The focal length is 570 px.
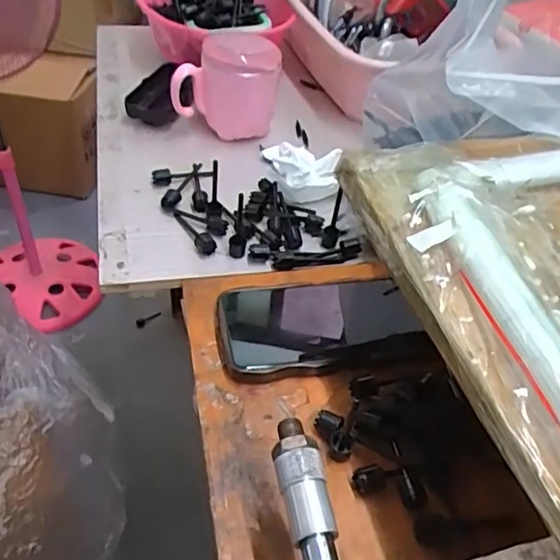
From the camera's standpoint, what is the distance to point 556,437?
0.227 m

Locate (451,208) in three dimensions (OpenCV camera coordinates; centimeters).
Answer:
(9.4, -4.0, 31.7)

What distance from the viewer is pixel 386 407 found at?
0.381 meters

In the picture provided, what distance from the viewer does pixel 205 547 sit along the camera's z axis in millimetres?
1048

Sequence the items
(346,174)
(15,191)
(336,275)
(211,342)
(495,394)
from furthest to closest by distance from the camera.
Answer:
(15,191), (336,275), (211,342), (346,174), (495,394)

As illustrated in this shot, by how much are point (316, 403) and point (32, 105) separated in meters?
1.332

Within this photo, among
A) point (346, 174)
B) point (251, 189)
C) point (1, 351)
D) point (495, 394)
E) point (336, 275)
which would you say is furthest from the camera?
point (1, 351)

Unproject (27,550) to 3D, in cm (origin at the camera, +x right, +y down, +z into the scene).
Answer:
(-27.6, 29.6, 63.4)

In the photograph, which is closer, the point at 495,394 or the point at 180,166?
the point at 495,394

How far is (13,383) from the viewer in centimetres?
68.3

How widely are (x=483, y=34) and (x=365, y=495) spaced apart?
0.291 m

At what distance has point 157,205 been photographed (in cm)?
52.1

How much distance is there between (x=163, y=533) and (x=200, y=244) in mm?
770

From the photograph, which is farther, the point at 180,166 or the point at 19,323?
the point at 19,323

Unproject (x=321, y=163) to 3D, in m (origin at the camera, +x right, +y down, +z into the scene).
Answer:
(0.040, -0.113, 0.554)

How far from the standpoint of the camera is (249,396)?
1.294 ft

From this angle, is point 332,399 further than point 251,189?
No

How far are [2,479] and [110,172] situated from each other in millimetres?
346

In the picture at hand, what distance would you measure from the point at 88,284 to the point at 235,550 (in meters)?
1.143

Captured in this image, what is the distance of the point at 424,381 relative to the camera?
39.8cm

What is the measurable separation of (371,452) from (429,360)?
90 mm

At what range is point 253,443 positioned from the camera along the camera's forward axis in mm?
371

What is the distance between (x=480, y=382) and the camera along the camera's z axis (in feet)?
0.846
